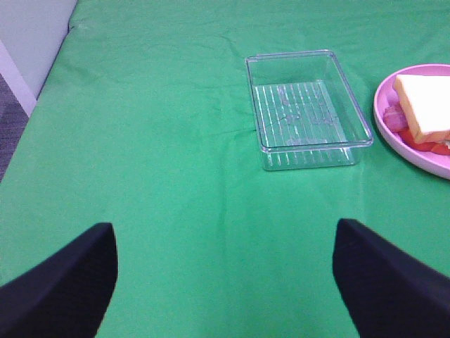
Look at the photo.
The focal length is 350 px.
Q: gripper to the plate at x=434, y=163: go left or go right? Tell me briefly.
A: Right, as far as I can tell.
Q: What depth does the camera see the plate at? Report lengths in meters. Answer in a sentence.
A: The plate sits about 0.412 metres away.
